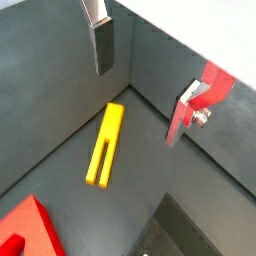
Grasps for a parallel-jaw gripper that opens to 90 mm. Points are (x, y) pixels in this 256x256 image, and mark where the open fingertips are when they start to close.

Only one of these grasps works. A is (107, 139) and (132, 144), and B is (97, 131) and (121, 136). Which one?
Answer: B

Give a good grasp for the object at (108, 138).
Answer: [[94, 138], [122, 145]]

